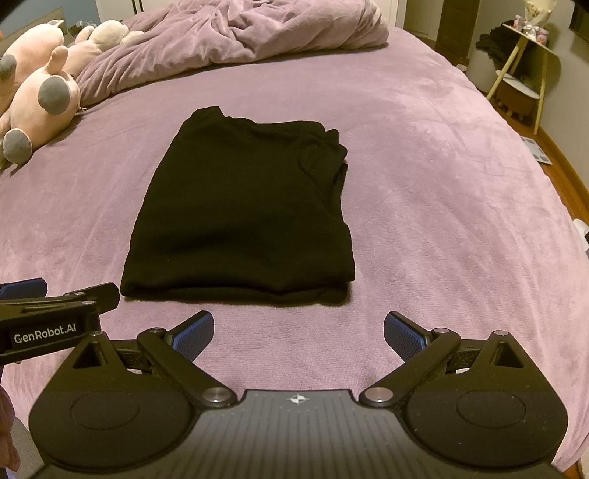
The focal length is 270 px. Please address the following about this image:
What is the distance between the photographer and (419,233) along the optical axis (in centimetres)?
27.0

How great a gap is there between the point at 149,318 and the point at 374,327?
0.208 m

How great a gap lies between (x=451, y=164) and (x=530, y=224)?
0.143 m

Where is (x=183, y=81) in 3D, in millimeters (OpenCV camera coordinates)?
(-287, -418, 559)

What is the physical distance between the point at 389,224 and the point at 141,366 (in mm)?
260

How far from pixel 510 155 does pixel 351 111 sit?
0.295 m

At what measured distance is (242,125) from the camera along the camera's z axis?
0.352 m

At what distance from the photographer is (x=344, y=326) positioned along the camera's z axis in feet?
0.731

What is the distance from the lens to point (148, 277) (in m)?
0.234

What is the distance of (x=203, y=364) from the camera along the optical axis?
0.680 ft

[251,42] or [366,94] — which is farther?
[251,42]

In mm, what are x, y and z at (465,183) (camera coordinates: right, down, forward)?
(225, -85, 309)

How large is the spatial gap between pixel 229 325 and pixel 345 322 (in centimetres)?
10.0

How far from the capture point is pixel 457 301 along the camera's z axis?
0.221 meters

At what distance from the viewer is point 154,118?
0.457 metres

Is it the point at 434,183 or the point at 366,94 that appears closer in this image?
the point at 434,183

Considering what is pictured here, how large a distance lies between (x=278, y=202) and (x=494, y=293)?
23.5cm

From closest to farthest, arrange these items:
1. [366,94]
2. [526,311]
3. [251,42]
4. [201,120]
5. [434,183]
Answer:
[526,311] < [434,183] < [201,120] < [366,94] < [251,42]

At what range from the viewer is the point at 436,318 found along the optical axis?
214 millimetres

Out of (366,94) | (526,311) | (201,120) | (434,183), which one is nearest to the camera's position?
(526,311)

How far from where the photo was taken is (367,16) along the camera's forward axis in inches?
21.02

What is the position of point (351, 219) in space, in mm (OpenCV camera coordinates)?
(58, -29, 286)
